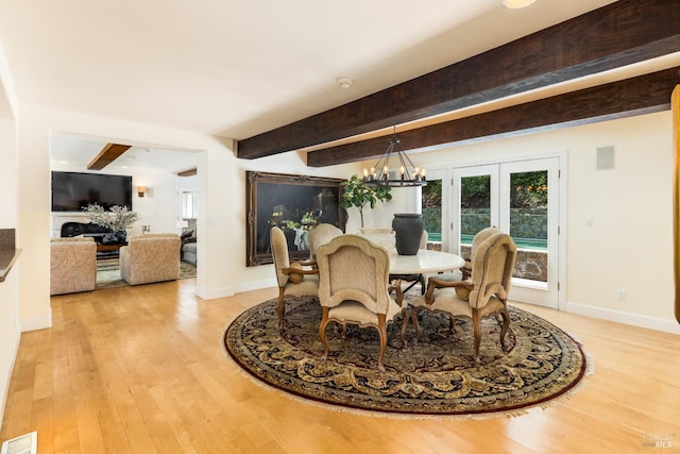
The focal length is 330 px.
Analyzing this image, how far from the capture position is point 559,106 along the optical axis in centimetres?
311

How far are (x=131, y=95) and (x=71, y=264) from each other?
3335 mm

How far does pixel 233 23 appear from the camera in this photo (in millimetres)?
1916

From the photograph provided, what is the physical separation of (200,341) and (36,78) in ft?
8.82

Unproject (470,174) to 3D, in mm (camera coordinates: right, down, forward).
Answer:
(2070, -828, 5176)

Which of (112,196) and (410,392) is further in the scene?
(112,196)

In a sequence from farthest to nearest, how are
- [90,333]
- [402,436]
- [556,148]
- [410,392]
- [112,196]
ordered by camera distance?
[112,196] → [556,148] → [90,333] → [410,392] → [402,436]

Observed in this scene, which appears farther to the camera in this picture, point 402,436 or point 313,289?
point 313,289

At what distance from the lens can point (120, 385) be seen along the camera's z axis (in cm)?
239

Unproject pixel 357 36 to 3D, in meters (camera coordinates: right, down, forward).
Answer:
(0.11, -1.19, 2.04)

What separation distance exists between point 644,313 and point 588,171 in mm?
1732

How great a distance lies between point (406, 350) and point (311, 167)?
4074 millimetres

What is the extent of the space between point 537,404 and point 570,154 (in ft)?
11.1

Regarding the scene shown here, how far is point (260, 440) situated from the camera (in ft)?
5.99

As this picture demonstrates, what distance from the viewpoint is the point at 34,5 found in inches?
69.2

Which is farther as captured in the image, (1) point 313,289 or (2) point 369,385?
(1) point 313,289

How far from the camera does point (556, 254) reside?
4359mm

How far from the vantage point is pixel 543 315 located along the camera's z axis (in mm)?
4074

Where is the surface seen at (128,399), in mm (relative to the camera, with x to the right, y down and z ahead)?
(-1443, 1172, 2215)

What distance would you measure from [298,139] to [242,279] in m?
2.60

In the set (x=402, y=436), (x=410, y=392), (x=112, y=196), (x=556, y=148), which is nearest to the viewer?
(x=402, y=436)

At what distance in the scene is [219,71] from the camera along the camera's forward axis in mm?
2570

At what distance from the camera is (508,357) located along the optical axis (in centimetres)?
282
